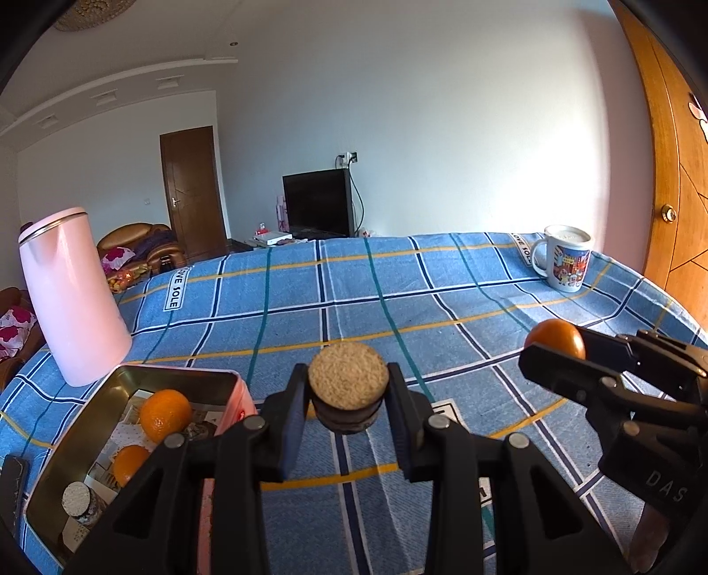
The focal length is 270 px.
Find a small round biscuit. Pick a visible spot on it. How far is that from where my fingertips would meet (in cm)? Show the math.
Where the fingertips would meet: pixel (345, 373), depth ≈ 13.1 cm
Small round biscuit: pixel (348, 374), depth ≈ 10.6 cm
Ahead = object depth − fingertip depth = 10.6 − 13.1 = -2.5 cm
Right of the fingertips ≈ 0.1 cm
Down from the fingertips ≈ -0.6 cm
Total distance = √(ahead² + right² + down²) = √((-2.5)² + 0.1² + (-0.6)²) = 2.6 cm
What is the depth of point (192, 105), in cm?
283.6
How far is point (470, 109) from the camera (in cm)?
91.9
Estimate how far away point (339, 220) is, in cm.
165.6
